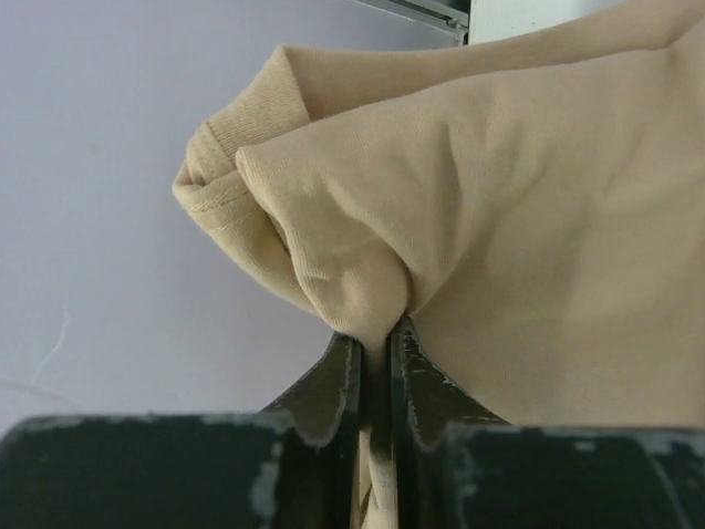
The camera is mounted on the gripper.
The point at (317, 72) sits 5.0 in from the camera.
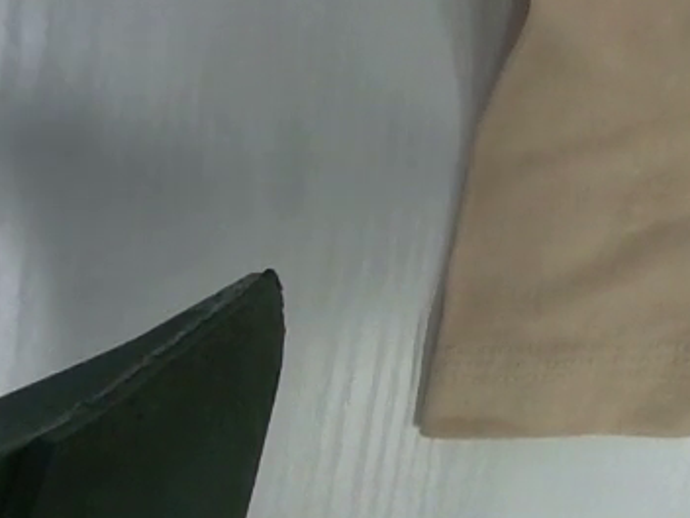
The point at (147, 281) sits 6.7 in from the camera.
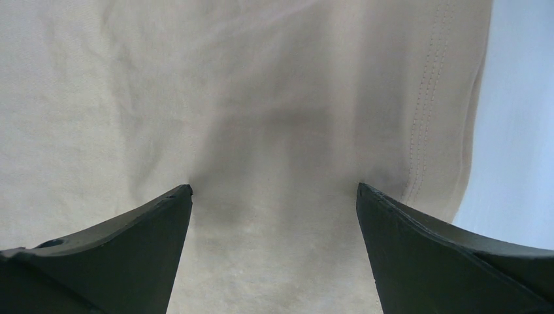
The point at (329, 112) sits 5.5 in from the camera.
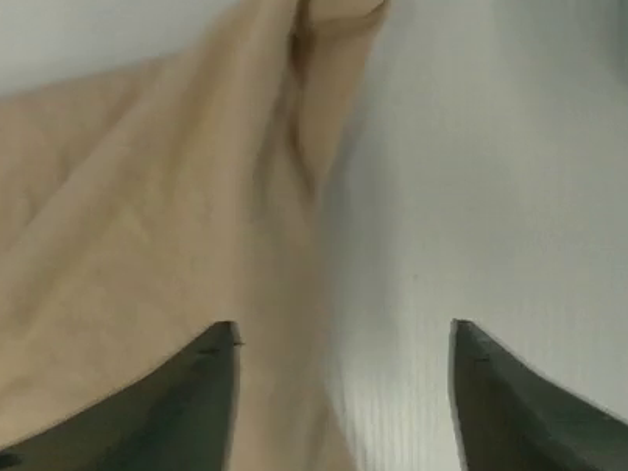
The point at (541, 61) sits 9.4 in from the camera.
